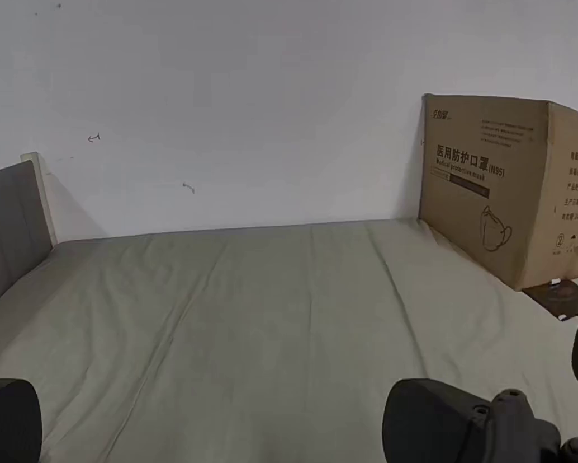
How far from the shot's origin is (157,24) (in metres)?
0.874

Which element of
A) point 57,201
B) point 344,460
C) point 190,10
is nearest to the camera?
point 344,460

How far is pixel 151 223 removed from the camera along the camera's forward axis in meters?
1.118

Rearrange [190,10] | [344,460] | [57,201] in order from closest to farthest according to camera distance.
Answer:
[344,460] → [190,10] → [57,201]

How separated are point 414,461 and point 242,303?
66.3 centimetres

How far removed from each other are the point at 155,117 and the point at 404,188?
99.4cm

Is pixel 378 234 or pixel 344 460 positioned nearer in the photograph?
pixel 344 460

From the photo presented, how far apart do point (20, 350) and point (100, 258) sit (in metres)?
0.471

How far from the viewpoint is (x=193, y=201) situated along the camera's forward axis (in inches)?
44.18

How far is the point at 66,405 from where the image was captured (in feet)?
1.240

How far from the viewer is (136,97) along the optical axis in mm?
949

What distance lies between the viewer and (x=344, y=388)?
18.94 inches

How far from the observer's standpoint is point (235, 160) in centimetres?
110.2

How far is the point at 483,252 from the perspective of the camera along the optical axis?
0.911 meters

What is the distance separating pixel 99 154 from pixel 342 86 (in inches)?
36.21

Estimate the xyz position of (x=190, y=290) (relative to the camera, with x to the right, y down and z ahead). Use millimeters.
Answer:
(-241, 147, 751)

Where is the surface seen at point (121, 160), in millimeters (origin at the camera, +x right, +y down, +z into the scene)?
(-592, -262, 1014)

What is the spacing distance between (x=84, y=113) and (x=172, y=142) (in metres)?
0.352

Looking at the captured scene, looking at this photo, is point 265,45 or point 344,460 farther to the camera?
point 265,45

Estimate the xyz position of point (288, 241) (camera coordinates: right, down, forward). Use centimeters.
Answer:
(-0.2, 3.3, 104.3)

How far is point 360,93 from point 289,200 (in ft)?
1.577

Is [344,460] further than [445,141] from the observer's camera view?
No

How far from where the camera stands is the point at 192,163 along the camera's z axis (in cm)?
107.4
